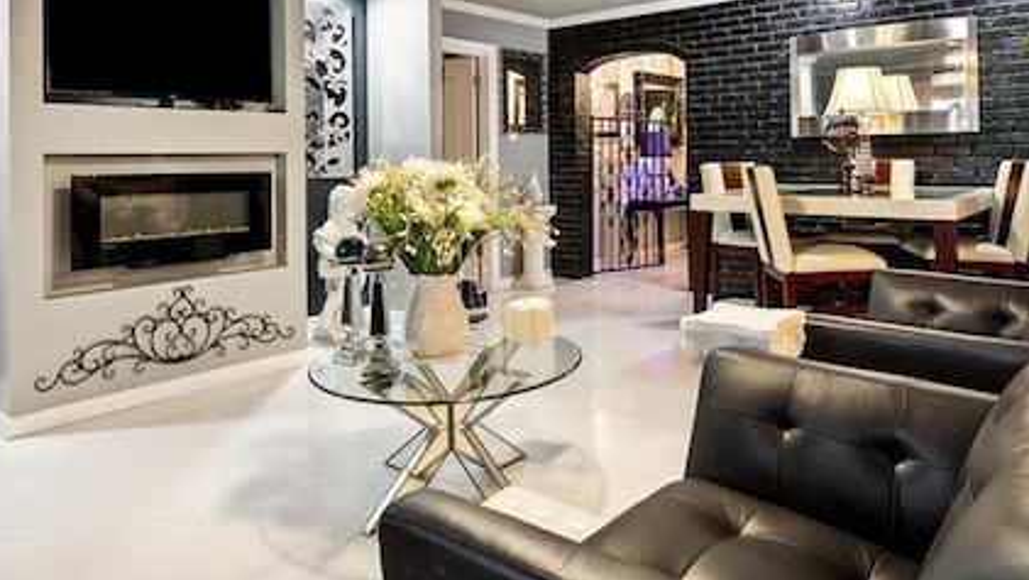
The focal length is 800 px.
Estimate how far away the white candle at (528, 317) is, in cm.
280.1
